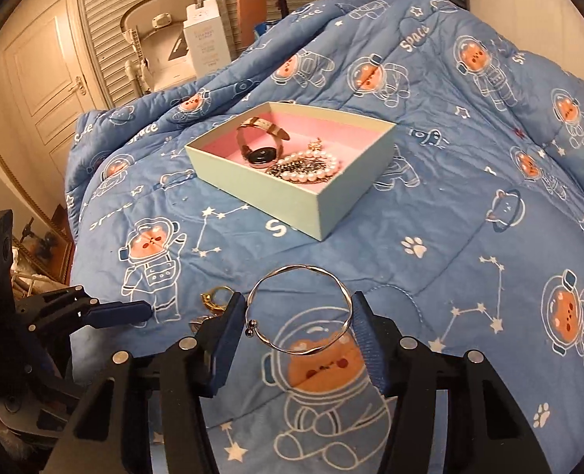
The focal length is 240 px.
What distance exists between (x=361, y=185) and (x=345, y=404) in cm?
17.7

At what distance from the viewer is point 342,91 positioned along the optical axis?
342 mm

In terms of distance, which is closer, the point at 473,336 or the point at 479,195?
the point at 473,336

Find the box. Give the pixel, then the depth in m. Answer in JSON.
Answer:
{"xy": [293, 170], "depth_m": 0.254}

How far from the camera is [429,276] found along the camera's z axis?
0.524 feet

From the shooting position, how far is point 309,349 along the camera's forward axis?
14.1 centimetres

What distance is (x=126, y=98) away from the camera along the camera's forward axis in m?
1.050

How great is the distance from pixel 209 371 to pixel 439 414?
134 millimetres

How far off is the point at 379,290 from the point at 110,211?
341mm

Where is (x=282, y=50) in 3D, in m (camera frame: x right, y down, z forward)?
(-0.021, -0.360, 0.361)

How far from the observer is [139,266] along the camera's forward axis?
19.6 cm

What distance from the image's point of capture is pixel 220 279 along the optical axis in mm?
181

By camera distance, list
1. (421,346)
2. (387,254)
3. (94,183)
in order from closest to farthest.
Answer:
1. (421,346)
2. (387,254)
3. (94,183)

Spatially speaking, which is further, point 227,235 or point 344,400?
point 227,235

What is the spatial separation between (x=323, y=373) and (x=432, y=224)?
0.154m

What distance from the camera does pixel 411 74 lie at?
0.934 ft

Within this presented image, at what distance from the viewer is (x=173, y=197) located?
0.265m

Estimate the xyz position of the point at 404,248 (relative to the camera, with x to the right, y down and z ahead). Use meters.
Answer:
(0.090, 0.010, 0.177)
